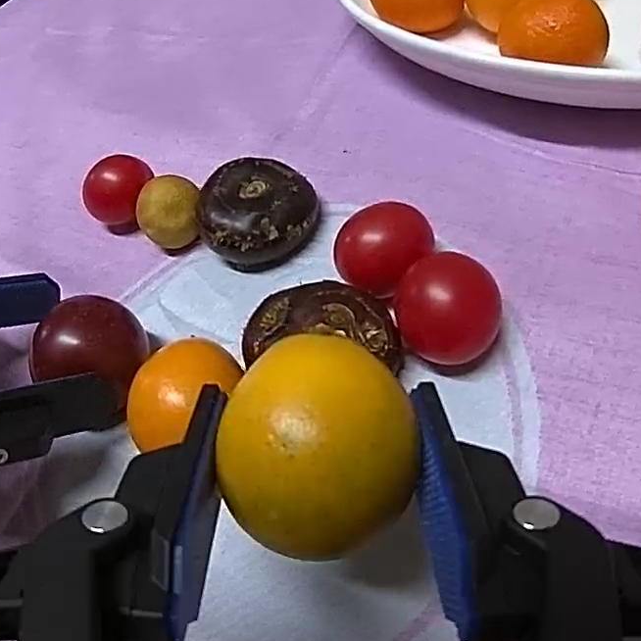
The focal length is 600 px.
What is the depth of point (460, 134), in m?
0.225
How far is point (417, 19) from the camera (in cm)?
24.7
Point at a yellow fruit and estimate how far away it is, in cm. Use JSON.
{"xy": [317, 438], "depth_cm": 9.1}
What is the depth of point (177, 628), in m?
0.064
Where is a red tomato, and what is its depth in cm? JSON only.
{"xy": [447, 305], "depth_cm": 15.0}
